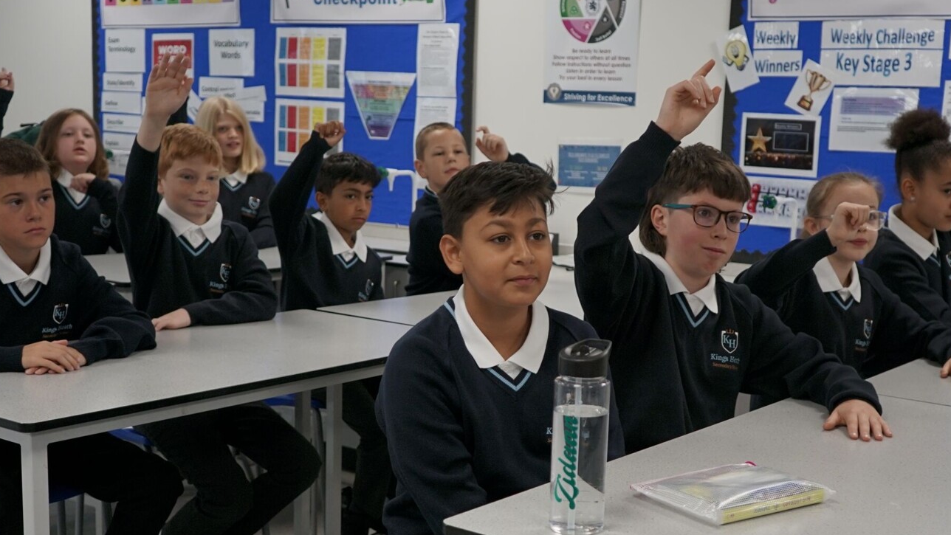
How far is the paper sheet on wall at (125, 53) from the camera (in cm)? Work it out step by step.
Edge pixels: (125, 28), (125, 72)
Physical size ~ 23.2 cm
Apparent size = 72 - 28 = 44 px
Focal length ~ 1150 px
Distance = focal length * physical size / apparent size = 1150 * 23.2 / 44 = 606.4 cm
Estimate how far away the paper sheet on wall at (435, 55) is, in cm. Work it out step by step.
Edge pixels: (438, 23), (437, 97)
Physical size ~ 32.3 cm
Apparent size = sqrt((438 - 437)**2 + (97 - 23)**2) = 74 px
Distance = focal length * physical size / apparent size = 1150 * 32.3 / 74 = 502.0 cm
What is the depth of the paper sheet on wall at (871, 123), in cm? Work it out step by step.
Edge pixels: (832, 104), (917, 104)
Physical size ~ 30.4 cm
Apparent size = 917 - 832 = 85 px
Distance = focal length * physical size / apparent size = 1150 * 30.4 / 85 = 411.3 cm
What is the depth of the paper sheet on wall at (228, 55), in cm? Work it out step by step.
Edge pixels: (231, 28), (231, 76)
Physical size ~ 23.5 cm
Apparent size = 76 - 28 = 48 px
Distance = focal length * physical size / apparent size = 1150 * 23.5 / 48 = 563.0 cm
